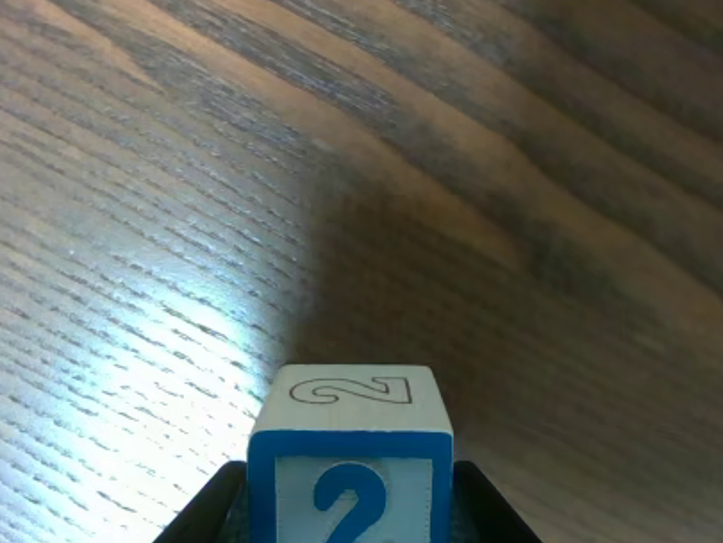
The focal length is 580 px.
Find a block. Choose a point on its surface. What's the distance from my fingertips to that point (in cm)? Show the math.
Where the fingertips would meet: at (338, 494), depth ≈ 9.5 cm
Block: at (352, 438), depth ≈ 8.2 cm
Ahead = object depth - fingertip depth = 8.2 - 9.5 = -1.3 cm
Right of the fingertips ≈ 0.2 cm
Down from the fingertips ≈ -1.3 cm
Straight-line distance = sqrt(ahead^2 + right^2 + down^2) = sqrt((-1.3)^2 + 0.2^2 + (-1.3)^2) = 1.8 cm
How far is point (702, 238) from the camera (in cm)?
10.4
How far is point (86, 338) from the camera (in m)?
0.112
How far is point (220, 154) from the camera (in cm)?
10.5
